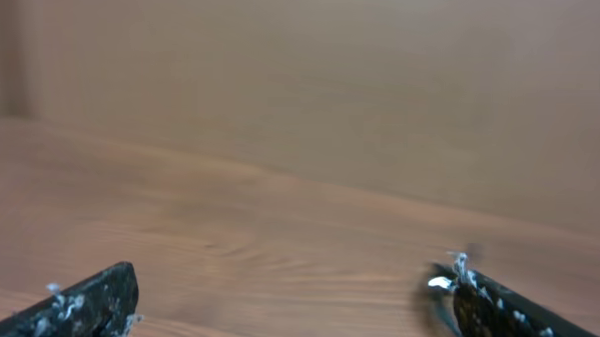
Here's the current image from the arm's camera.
What distance is point (354, 245) from the camera at?
A) 764 millimeters
B) 279 millimeters
C) 1266 millimeters
D) 462 millimeters
Answer: D) 462 millimeters
Which is further into the scene, point (509, 220) or point (126, 294)?
A) point (126, 294)
B) point (509, 220)
Answer: B) point (509, 220)
Please determine how far apart point (126, 294) and point (353, 169) are.
A) 398 millimeters
B) 576 millimeters
C) 834 millimeters
D) 1207 millimeters
Answer: B) 576 millimeters
Which one's nearer, point (353, 169) or point (463, 3)?
A) point (353, 169)
B) point (463, 3)
Answer: B) point (463, 3)
what depth is point (402, 57) at
A) 279 millimeters
B) 561 millimeters
Answer: B) 561 millimeters
What's the range from the camera to point (572, 23)?
A) 528 millimeters
B) 861 millimeters
Answer: A) 528 millimeters
